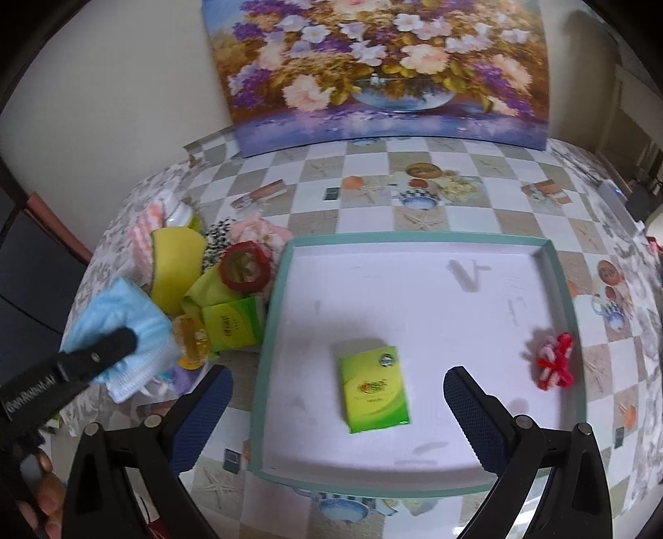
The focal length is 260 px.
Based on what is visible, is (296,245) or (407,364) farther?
(296,245)

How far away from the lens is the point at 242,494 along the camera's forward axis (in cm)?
17.5

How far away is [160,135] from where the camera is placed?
1.498 feet

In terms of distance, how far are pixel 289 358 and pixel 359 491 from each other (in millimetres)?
134

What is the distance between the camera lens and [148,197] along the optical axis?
479mm

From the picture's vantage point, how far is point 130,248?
39.2 centimetres

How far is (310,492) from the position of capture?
0.170m

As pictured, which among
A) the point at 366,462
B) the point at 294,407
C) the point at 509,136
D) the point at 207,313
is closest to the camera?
the point at 366,462

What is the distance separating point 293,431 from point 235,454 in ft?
0.229

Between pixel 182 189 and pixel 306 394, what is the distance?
48.5cm

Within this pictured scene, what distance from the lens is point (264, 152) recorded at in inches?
16.31

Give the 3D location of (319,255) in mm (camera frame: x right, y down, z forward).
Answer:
(-18, -39, 270)

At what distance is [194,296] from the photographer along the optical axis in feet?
0.781

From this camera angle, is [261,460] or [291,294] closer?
[261,460]

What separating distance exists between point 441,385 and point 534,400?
0.096 m

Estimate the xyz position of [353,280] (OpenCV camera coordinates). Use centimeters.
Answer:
(1.8, -1.1, 25.3)

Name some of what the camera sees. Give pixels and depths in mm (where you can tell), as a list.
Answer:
- green tissue pack (375, 388): 179 mm
- yellow sponge (174, 261): 229 mm
- flower painting (381, 71)
- white tray (277, 299): 234 mm
- red tape roll (247, 265): 263 mm

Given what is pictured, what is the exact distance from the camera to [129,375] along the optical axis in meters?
0.130
